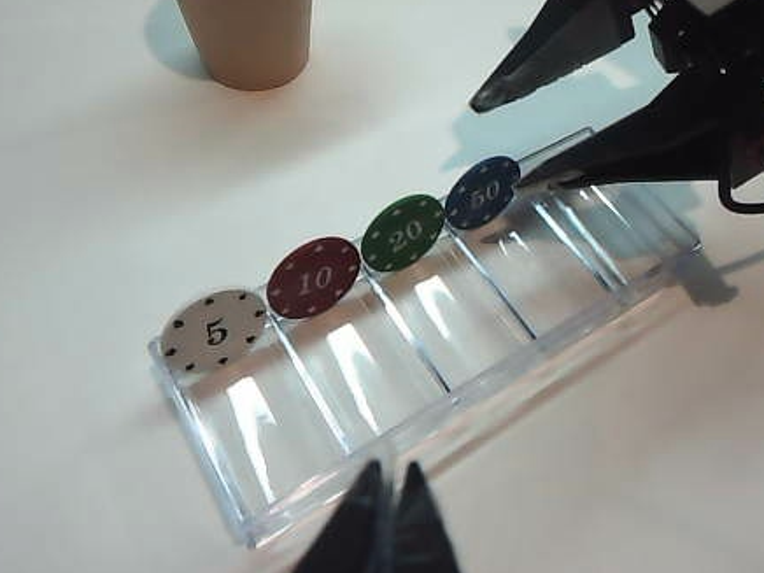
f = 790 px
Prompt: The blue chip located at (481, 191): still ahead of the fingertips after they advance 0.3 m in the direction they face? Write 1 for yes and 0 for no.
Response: 0

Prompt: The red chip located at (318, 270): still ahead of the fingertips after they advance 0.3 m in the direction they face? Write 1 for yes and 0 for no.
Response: 0

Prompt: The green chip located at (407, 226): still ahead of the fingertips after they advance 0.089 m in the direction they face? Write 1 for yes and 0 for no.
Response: 1

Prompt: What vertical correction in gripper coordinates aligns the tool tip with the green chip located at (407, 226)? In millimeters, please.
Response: It's 92 mm down.

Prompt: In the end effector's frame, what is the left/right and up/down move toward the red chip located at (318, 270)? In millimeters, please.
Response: In the gripper's own frame, pointing the fingers straight at the red chip located at (318, 270) calls for a shift of 49 mm to the left and 97 mm down.

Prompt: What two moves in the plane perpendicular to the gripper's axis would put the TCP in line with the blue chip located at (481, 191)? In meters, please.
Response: Shift 0.013 m to the right and 0.087 m down.

